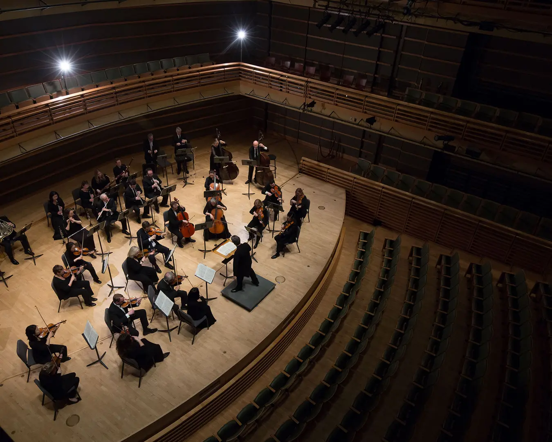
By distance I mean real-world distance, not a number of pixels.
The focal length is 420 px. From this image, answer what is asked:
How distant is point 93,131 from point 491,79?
1151 cm

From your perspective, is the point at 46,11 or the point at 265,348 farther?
the point at 46,11

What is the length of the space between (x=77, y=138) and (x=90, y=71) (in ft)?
6.65

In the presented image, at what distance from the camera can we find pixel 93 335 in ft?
22.4

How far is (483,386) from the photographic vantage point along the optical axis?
331 inches

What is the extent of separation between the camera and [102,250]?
9984 millimetres

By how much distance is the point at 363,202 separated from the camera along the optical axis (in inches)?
512

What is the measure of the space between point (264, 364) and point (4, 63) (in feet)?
32.3

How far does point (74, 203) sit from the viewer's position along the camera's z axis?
1151 cm

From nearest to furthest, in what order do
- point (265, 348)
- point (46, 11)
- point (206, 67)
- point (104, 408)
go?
point (104, 408) < point (265, 348) < point (46, 11) < point (206, 67)

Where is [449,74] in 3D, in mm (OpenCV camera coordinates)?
(5091, -4277, 12273)

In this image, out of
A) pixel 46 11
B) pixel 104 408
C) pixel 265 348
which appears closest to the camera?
pixel 104 408

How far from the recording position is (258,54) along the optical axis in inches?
632

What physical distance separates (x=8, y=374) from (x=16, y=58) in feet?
26.2

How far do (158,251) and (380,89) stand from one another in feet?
28.8

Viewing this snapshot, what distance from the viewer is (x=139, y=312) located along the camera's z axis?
312 inches

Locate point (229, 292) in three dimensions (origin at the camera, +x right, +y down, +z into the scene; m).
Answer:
(-1.01, 1.54, 9.11)

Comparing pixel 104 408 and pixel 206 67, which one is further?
pixel 206 67

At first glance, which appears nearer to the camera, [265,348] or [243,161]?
[265,348]

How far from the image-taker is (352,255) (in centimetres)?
1167

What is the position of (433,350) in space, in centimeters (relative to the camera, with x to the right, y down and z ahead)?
(324, 266, 865)

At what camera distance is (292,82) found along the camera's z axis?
1370 cm

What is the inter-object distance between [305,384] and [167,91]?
31.8 ft
